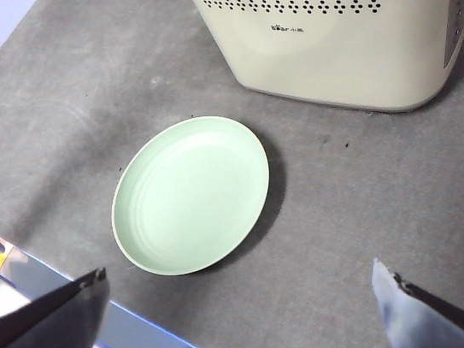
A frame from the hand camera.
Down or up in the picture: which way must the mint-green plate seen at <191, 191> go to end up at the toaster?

up

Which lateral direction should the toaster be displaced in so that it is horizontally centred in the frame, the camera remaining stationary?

left

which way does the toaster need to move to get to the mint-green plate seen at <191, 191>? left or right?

left

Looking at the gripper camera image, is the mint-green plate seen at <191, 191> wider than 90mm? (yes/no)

yes

